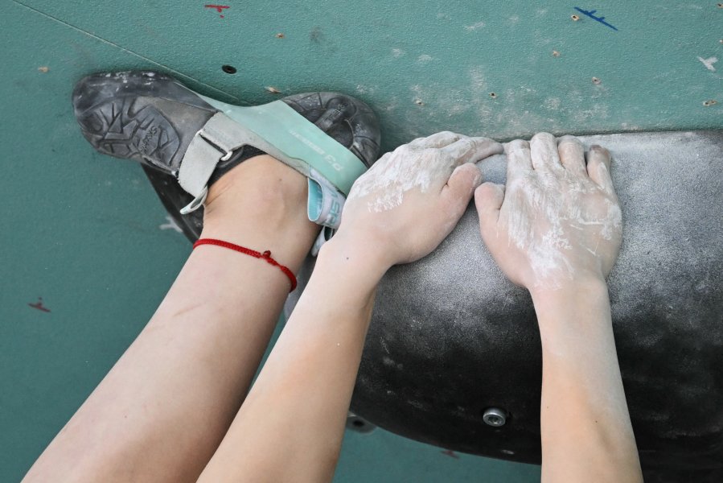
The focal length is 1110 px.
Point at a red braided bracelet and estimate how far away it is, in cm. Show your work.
Position in the image: (251, 253)
Edges: (199, 238), (295, 277)
Size in the image = √((295 - 199)² + (277 - 238)²) = 104 px
True size ≈ 7.5 cm
Distance = focal length · true size / size in the image = 1110 · 7.5 / 104 = 80.0 cm
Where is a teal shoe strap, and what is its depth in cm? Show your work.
Position in the image: (296, 141)
Edges: (201, 96), (357, 176)
Size in the image = √((357 - 201)² + (176 - 96)²) = 175 px
True size ≈ 13.2 cm
Distance = focal length · true size / size in the image = 1110 · 13.2 / 175 = 83.7 cm
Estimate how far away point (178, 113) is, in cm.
83.5
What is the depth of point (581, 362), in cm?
66.5
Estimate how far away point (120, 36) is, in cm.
83.3
